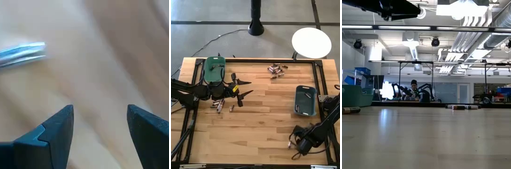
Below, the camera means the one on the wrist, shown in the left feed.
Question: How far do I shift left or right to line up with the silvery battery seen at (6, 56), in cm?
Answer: 7.5 cm to the left.

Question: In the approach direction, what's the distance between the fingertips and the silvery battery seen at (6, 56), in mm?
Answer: 23 mm.

